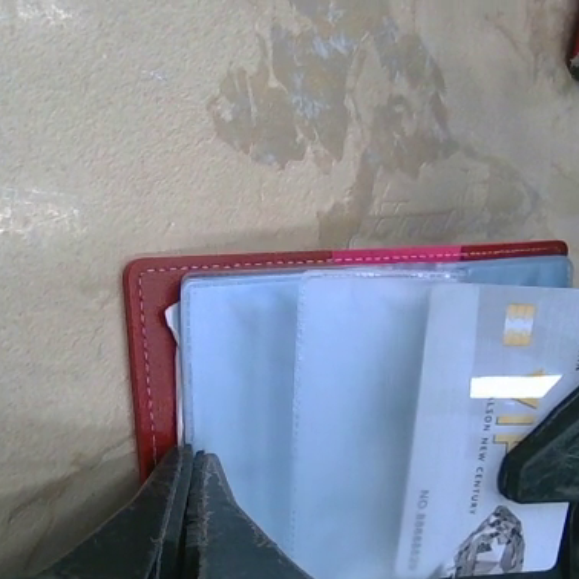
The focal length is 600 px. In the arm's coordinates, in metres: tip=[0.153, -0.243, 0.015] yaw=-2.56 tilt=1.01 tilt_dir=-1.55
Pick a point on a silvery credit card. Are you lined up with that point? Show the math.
Silvery credit card: pixel (509, 350)
Going straight down, the gripper lands at: (176, 461)
Offset right in the picture ≈ 0.068 m
Offset up in the picture ≈ 0.029 m
Picture right, in the arm's axes = (cos(yaw), sin(yaw)) = (cos(-2.56), sin(-2.56)) = (-0.836, -0.549)
Picture up, in the arm's axes = (-sin(yaw), cos(yaw)) = (0.549, -0.836)
Move = offset right × picture right + offset up × picture up = 0.068 × (-0.836, -0.549) + 0.029 × (0.549, -0.836) = (-0.041, -0.062) m
Target = tip + move = (0.153, -0.243) + (-0.041, -0.062) = (0.112, -0.305) m
Distance to move = √((-0.041)² + (-0.062)²) = 0.074 m
Lined up (within 0.02 m)? 0.074 ≥ 0.02, so no
